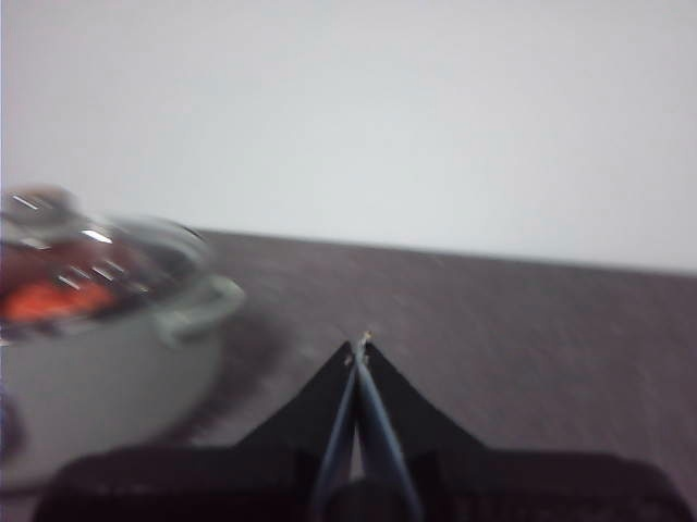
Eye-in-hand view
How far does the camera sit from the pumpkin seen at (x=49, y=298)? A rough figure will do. ~39 centimeters.
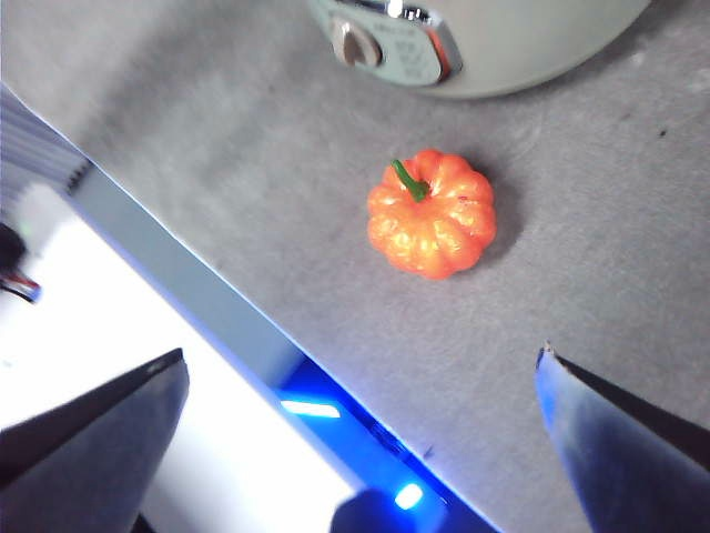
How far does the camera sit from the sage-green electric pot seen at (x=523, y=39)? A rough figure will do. ~28 centimeters.
